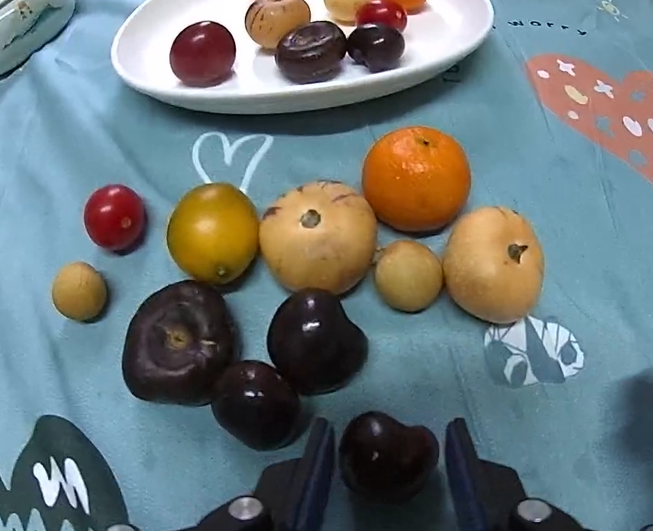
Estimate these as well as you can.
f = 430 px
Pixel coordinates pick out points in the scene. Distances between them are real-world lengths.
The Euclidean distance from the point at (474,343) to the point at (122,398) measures 14.1 centimeters.
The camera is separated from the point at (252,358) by 15.6 centimeters.
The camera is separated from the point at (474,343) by 15.4 centimeters.
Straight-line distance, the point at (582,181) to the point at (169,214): 20.9 centimeters.
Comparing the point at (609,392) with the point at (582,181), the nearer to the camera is the point at (609,392).
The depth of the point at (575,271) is 17.0 centimeters.
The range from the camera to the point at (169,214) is 19.1 centimeters.
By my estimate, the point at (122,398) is 15.0 centimeters from the camera.
